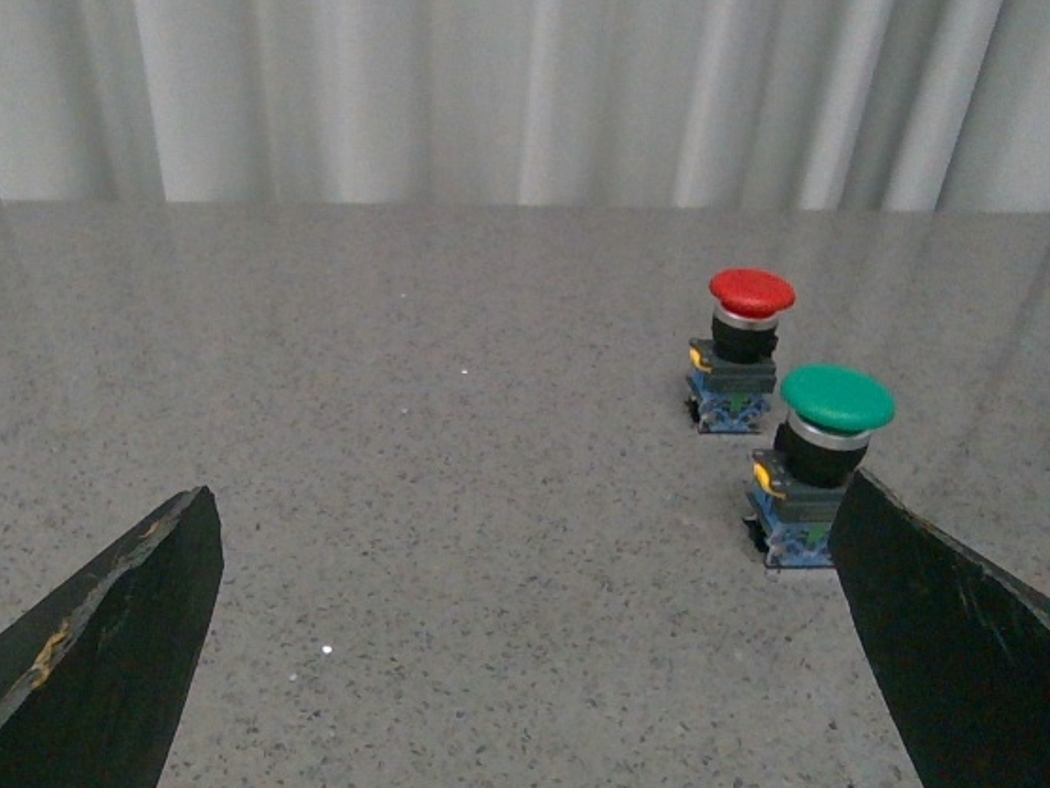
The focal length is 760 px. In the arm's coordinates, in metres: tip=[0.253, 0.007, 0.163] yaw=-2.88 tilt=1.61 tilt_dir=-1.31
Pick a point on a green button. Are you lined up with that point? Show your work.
Green button: pixel (820, 459)
Going straight down, the gripper lands: below the picture
Offset right in the picture ~ 0.129 m
Offset up in the picture ~ 0.142 m
Picture right, in the arm's axes = (cos(yaw), sin(yaw)) = (cos(-2.88), sin(-2.88)) = (-0.966, -0.259)
Picture up, in the arm's axes = (-sin(yaw), cos(yaw)) = (0.259, -0.966)
Move = offset right * picture right + offset up * picture up = 0.129 * (-0.966, -0.259) + 0.142 * (0.259, -0.966) = (-0.088, -0.171) m
New position = tip + move = (0.253, 0.007) + (-0.088, -0.171) = (0.165, -0.164) m
Length of the move = sqrt((-0.088)**2 + (-0.171)**2) = 0.192 m
Lined up (within 0.02 m)? 0.192 >= 0.02, so no
